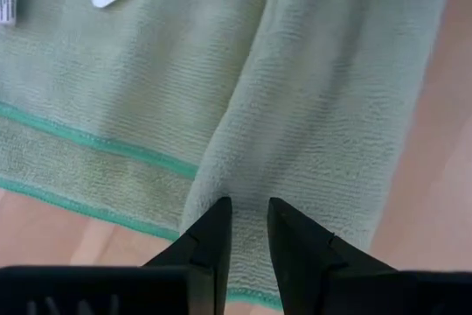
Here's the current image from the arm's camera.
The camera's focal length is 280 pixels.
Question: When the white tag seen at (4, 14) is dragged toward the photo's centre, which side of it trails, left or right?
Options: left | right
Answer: left

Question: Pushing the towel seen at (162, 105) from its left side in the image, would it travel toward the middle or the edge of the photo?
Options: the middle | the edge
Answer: the middle

